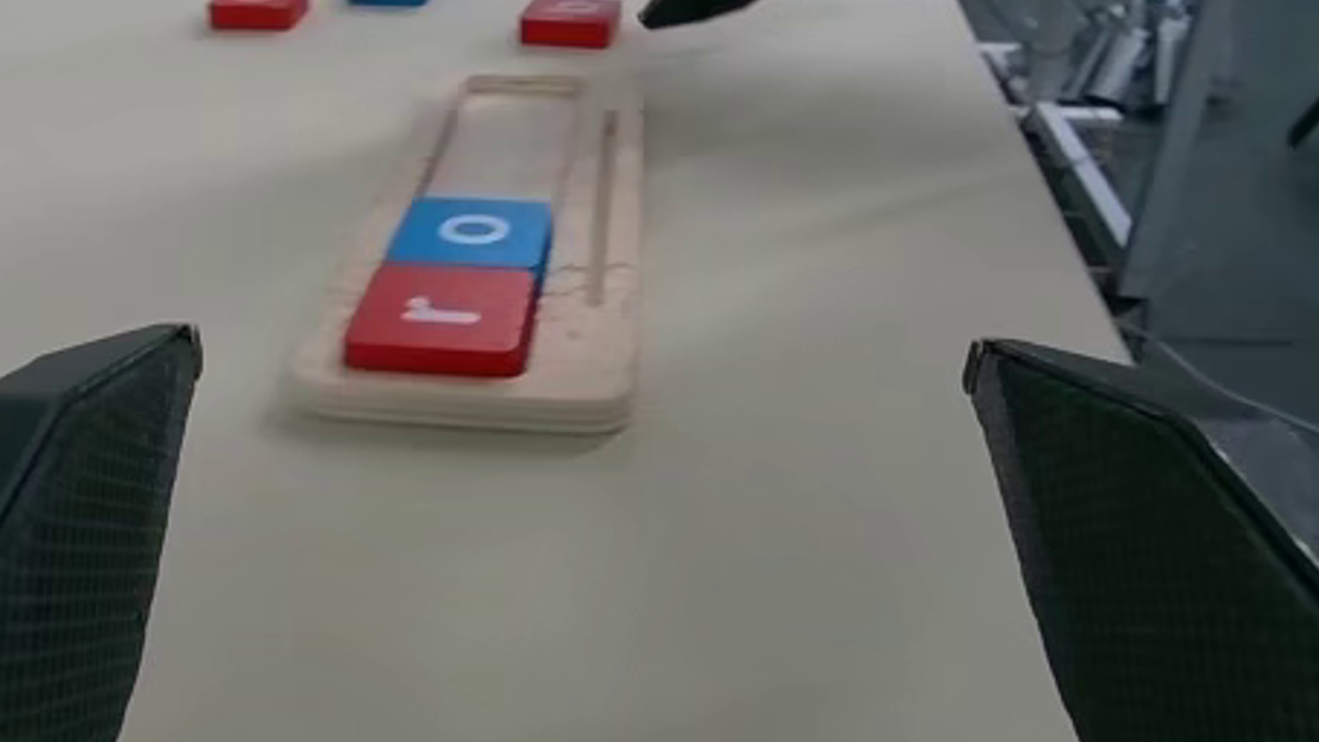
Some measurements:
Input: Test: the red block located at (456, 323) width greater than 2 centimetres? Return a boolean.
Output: True
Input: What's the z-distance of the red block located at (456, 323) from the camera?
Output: 21.9 centimetres
